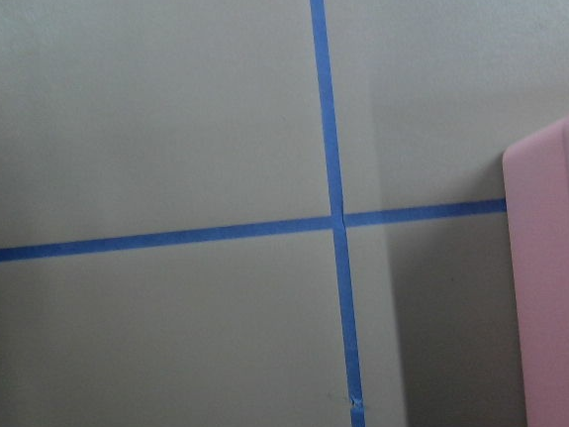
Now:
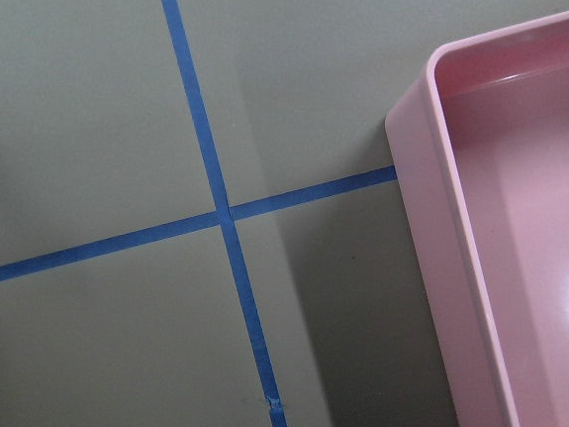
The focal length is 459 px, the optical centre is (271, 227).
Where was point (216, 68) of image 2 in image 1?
[351, 86]
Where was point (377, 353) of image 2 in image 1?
[461, 373]
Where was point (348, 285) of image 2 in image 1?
[444, 305]
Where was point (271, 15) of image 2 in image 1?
[410, 43]
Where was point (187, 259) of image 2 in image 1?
[297, 256]
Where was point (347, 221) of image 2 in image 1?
[452, 244]
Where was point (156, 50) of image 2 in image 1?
[300, 62]
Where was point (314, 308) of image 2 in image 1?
[407, 321]
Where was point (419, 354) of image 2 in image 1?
[501, 380]
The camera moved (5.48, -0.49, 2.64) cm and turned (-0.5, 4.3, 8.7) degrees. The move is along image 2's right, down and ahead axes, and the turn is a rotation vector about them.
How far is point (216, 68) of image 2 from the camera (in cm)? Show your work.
Match in image 1: (351, 86)
Lens distortion: small
Corrected for the turn = (351, 86) rotated by (0.5, -4.3, -8.7) degrees = (294, 75)
Parallax in x = 294 - 216 = 78 px
Pixels from centre = 294 - 271 = 23 px
Depth = (focal length · move right - pixels from centre · move ahead) / parallax = (459 · 5.48 - 23 · 2.64) / 78 = (2515.32 - 60.72) / 78 = 2454.6 / 78 = 31.5 cm
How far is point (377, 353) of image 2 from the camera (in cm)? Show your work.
Match in image 1: (461, 373)
Lens distortion: small
Corrected for the turn = (461, 373) rotated by (0.5, -4.3, -8.7) degrees = (440, 338)
Parallax in x = 440 - 377 = 63 px
Pixels from centre = 440 - 271 = 169 px
Depth = (focal length · move right - pixels from centre · move ahead) / parallax = (459 · 5.48 - 169 · 2.64) / 63 = (2515.32 - 446.16) / 63 = 2069.16 / 63 = 32.8 cm
